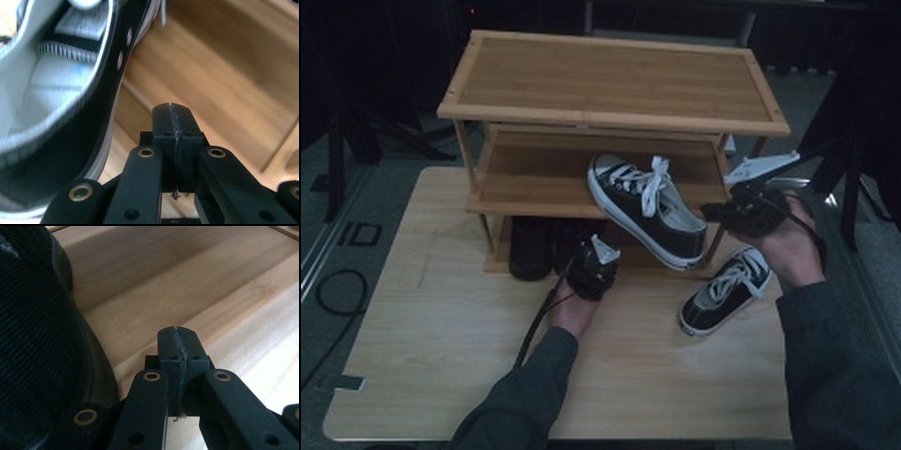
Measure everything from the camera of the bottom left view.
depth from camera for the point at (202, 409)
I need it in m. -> The point at (202, 409) sits about 0.077 m away.
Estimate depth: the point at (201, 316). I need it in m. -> Somewhere near 0.155 m.
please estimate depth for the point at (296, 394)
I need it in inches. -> Looks like 4.8 in.
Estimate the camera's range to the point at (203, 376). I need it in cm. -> Approximately 7.9 cm.
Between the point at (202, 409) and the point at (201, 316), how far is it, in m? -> The distance is about 0.092 m.
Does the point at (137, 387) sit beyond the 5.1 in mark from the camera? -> no
